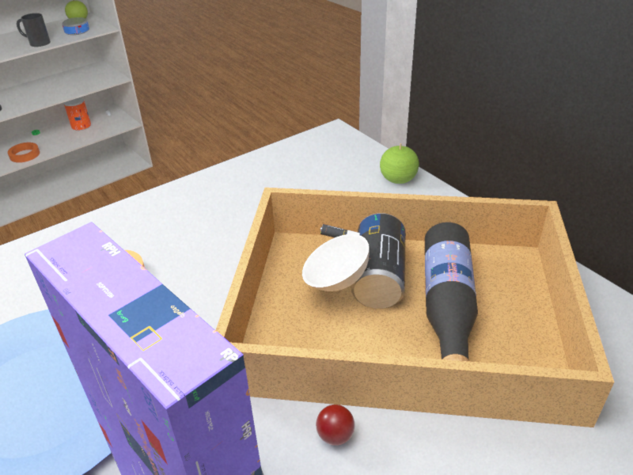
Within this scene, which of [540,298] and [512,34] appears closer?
[540,298]

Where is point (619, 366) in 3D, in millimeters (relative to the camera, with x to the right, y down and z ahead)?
(344, 147, 677)

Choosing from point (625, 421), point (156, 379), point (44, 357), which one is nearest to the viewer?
point (156, 379)

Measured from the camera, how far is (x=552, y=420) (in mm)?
619

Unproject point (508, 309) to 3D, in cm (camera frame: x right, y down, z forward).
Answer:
(24.1, 9.1, 74.7)

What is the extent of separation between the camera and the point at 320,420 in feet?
1.951

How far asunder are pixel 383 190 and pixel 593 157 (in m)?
0.343

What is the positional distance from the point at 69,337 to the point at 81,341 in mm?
36

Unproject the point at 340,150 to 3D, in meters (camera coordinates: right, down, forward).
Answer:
(0.043, -0.157, 1.068)

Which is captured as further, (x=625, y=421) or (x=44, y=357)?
(x=44, y=357)

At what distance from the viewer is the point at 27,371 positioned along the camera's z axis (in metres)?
0.690

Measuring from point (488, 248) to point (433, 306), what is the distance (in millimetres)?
193

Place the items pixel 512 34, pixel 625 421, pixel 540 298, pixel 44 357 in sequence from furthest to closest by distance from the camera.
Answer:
pixel 512 34, pixel 540 298, pixel 44 357, pixel 625 421

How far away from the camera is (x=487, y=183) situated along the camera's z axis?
3.871 ft

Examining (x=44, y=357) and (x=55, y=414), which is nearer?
(x=55, y=414)

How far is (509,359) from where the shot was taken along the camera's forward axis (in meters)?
0.685

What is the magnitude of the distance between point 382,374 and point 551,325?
0.250 metres

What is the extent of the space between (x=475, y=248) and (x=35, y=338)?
588 millimetres

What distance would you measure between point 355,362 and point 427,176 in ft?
1.562

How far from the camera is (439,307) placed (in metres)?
0.685

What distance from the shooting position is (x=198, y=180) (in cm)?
100.4

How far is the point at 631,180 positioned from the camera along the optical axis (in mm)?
924

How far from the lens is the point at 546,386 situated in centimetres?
58.7
